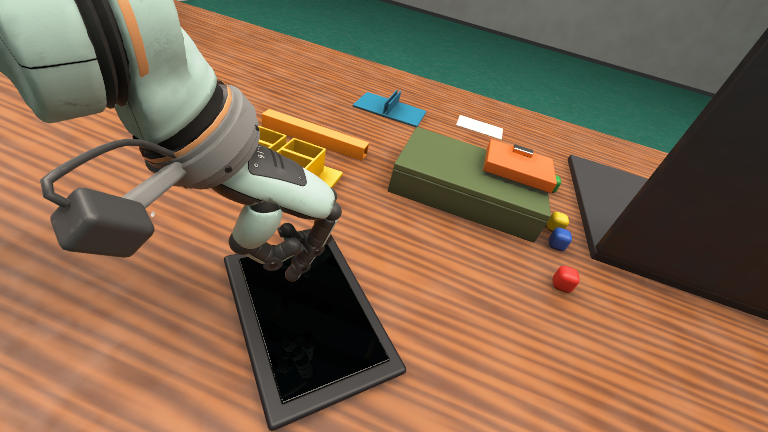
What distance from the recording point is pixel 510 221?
500 mm

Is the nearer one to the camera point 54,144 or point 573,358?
point 573,358

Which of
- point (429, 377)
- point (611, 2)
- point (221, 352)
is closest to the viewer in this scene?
point (221, 352)

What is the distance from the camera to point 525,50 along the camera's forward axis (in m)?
5.632

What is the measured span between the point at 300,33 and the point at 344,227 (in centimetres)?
399.9

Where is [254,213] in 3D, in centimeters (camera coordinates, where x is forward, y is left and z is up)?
(22.7, 8.1, 0.2)

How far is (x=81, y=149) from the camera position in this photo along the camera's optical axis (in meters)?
0.466

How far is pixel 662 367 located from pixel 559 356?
0.392ft

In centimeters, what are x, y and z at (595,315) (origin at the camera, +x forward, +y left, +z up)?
(42.5, -24.7, -11.6)

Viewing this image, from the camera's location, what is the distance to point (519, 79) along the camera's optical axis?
422.3 cm

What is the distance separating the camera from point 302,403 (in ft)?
0.911

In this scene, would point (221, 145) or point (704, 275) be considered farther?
point (704, 275)

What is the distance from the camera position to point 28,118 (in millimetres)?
493

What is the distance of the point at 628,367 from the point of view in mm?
377

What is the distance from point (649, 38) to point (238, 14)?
20.575ft

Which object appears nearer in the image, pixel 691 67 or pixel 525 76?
pixel 525 76

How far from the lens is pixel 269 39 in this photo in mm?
968

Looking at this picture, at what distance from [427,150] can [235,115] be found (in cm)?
39.0

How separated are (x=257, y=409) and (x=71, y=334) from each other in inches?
6.39

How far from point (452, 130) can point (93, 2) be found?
676 millimetres

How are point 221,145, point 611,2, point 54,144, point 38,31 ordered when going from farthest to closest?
1. point 611,2
2. point 54,144
3. point 221,145
4. point 38,31

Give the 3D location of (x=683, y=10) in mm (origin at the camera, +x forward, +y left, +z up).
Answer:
(5621, -4627, 3174)

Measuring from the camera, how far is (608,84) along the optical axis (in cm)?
497.8
